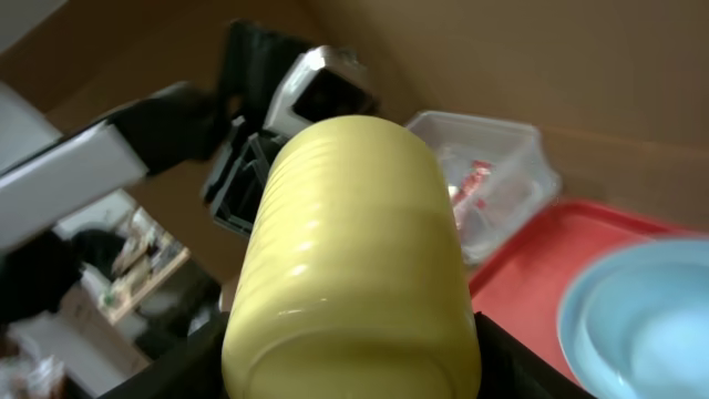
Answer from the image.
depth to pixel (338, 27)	105 centimetres
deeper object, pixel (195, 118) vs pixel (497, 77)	Pixel (497, 77)
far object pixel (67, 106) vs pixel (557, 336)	Pixel (67, 106)
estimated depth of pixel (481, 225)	47 centimetres
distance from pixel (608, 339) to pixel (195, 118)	42 centimetres
